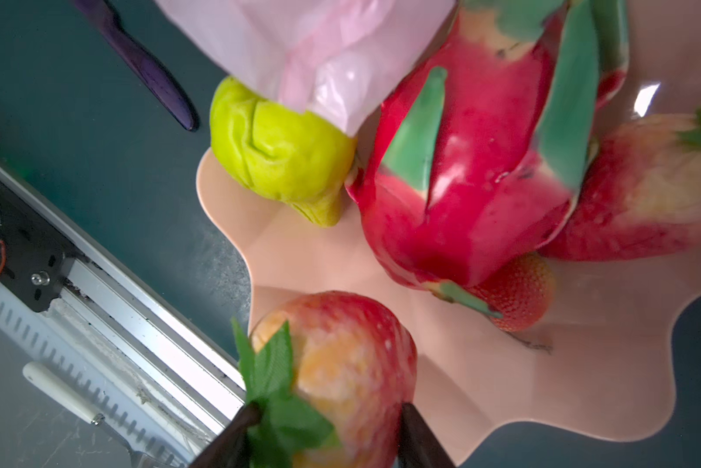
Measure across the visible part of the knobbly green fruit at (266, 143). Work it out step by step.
True span ≈ 6.4 cm
Edges: (210, 114), (343, 184)
Apparent span = √((343 - 210)² + (184 - 114)²) = 150 px
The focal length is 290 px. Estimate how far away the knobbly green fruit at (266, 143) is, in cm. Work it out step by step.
Depth = focal length · true span / apparent span = 290 · 6.4 / 150 = 12.4 cm
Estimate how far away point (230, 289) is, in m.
0.238
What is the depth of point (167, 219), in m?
0.242
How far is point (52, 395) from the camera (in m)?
0.266
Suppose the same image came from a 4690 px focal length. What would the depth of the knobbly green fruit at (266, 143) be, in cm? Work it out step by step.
Depth = focal length · true span / apparent span = 4690 · 6.4 / 150 = 200.1 cm
